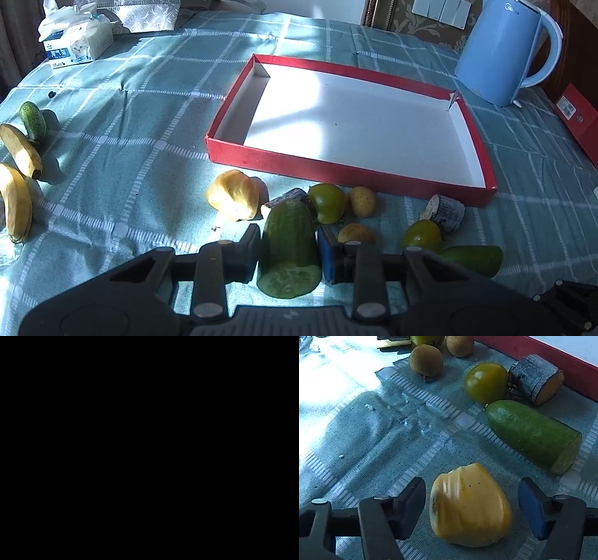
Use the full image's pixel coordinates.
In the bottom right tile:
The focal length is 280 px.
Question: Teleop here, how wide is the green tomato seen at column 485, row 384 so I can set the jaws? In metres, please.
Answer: Approx. 0.034m.

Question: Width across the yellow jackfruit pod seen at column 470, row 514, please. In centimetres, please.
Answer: Approx. 4.3cm.

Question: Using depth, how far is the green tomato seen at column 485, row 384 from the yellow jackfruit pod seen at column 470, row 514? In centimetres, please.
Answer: Approx. 10.3cm.

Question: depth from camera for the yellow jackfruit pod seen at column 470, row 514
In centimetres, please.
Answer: Approx. 14.1cm.

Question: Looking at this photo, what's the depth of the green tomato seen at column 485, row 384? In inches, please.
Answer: Approx. 8.3in.

